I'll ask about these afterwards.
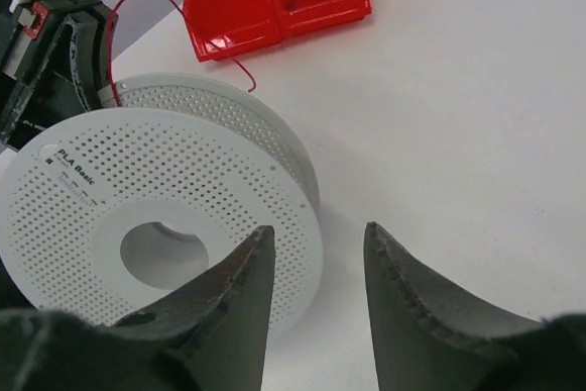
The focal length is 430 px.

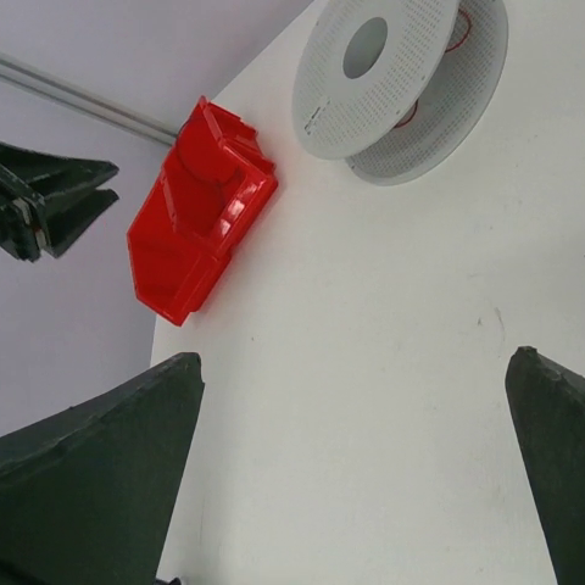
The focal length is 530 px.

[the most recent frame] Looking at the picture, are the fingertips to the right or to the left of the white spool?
left
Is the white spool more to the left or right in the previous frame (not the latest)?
left
